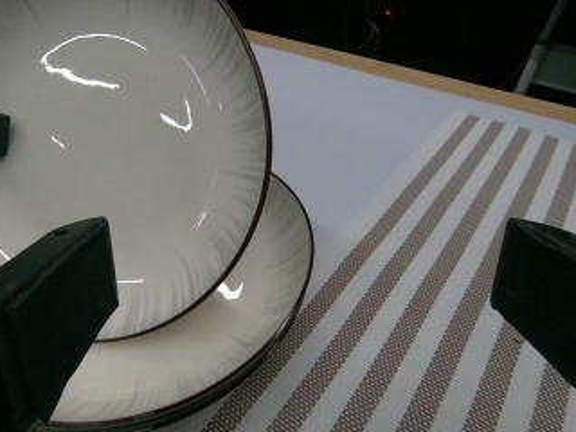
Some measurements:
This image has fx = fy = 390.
- How far does point 15,198 lie from the point of view of this shot? Don't use digits.
- nineteen centimetres
- Point 258,269 to the raised plate at 83,153, how far? Don't use digits.
- eleven centimetres
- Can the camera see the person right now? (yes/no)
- no
